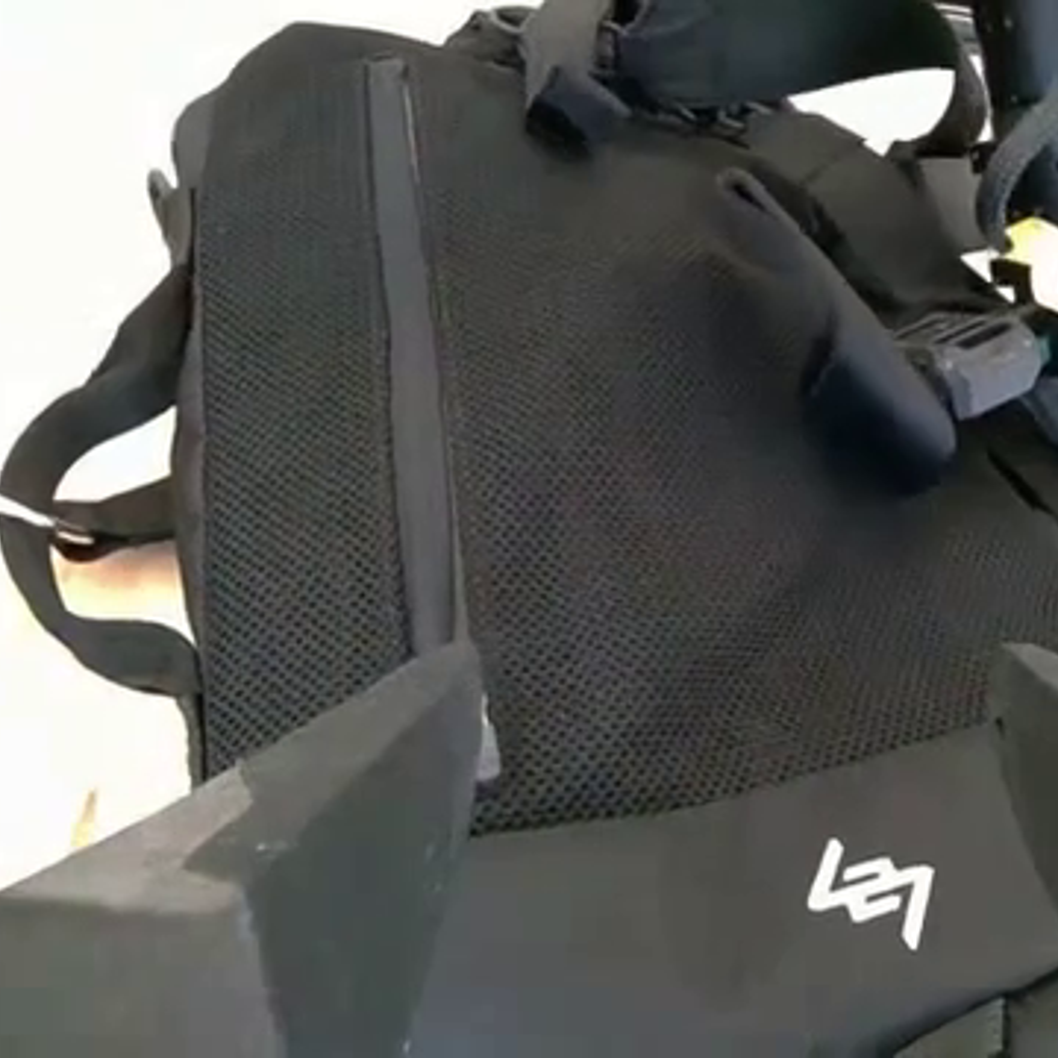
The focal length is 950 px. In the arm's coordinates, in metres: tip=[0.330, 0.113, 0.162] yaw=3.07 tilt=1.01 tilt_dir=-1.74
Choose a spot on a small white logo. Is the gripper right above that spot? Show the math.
Small white logo: at (874, 889)
Spot straight below the gripper: (633, 911)
Offset right in the picture ≈ 0.050 m
Offset up in the picture ≈ 0.008 m
Picture right, in the arm's axes = (cos(yaw), sin(yaw)) = (cos(3.07), sin(3.07)) = (-0.997, 0.072)
Picture up, in the arm's axes = (-sin(yaw), cos(yaw)) = (-0.072, -0.997)
Move = offset right · picture right + offset up · picture up = 0.050 · (-0.997, 0.072) + 0.008 · (-0.072, -0.997) = (-0.050, -0.004) m
Goal = tip + move = (0.330, 0.113) + (-0.050, -0.004) = (0.280, 0.109) m
Distance to move = √((-0.050)² + (-0.004)²) = 0.050 m
Lined up (within 0.02 m)? 0.050 ≥ 0.02, so no
